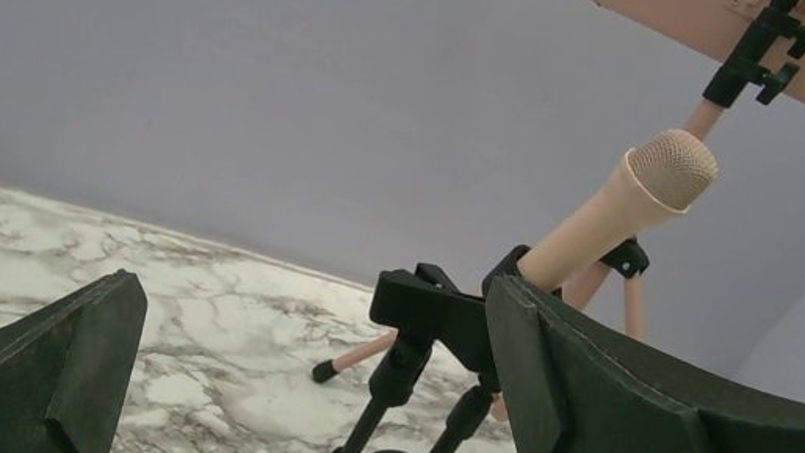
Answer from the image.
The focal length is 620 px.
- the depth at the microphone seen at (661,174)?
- 35.3 cm
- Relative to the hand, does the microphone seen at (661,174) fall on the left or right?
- Right
